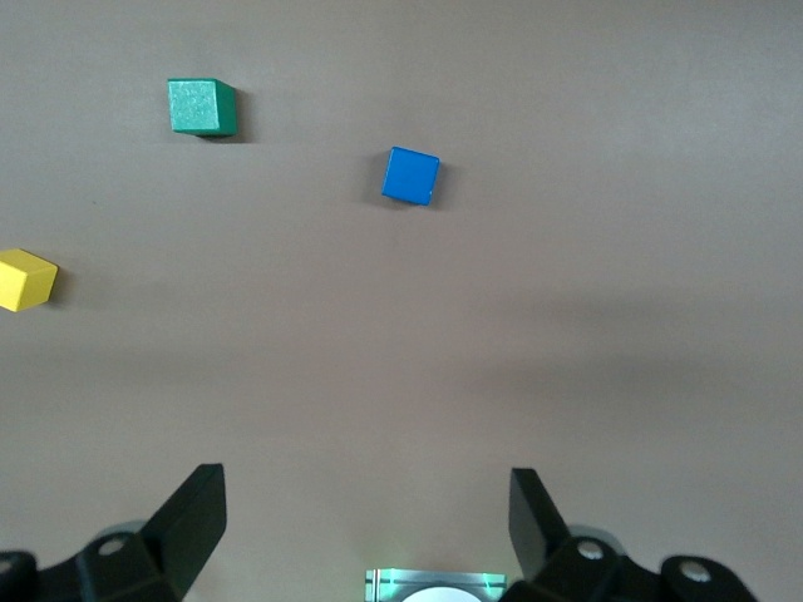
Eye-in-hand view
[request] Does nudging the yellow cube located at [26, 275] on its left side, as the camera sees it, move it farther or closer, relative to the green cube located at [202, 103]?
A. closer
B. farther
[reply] A
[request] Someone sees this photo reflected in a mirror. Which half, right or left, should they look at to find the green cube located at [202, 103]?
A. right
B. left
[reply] A
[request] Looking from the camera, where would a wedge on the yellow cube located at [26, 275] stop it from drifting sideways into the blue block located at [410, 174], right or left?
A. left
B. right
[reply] B
